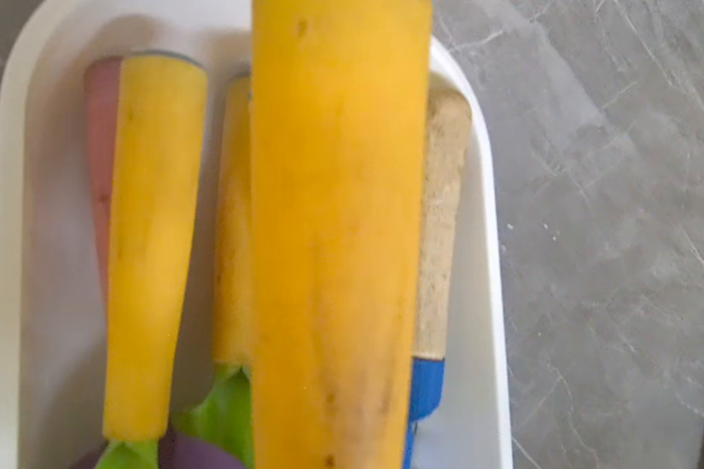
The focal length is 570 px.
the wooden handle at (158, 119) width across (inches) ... 0.9
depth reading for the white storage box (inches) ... 6.6
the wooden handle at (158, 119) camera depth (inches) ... 6.2
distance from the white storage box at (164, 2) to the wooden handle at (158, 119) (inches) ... 1.4
